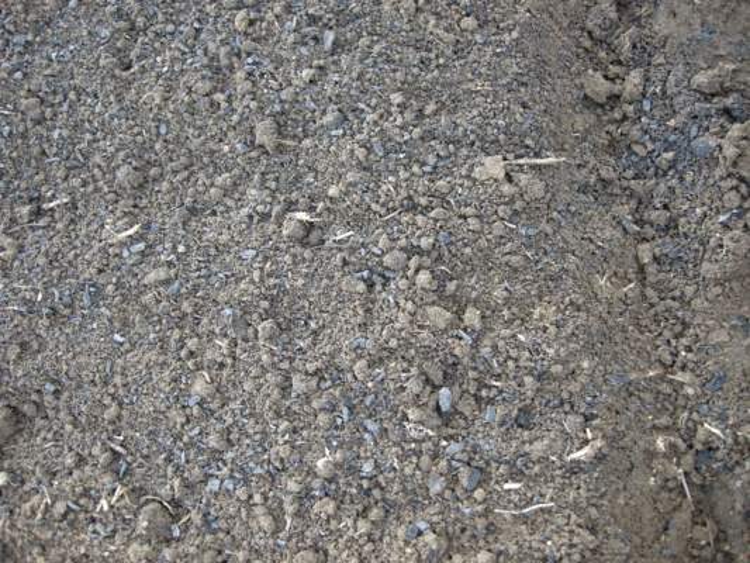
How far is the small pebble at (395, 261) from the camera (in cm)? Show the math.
Edges: (382, 260), (408, 260)
Physical span ≈ 2.5 cm
Apparent span = 408 − 382 = 26 px
Focal length ≈ 760 px
Distance = focal length × physical span / apparent span = 760 × 2.5 / 26 = 73.1 cm
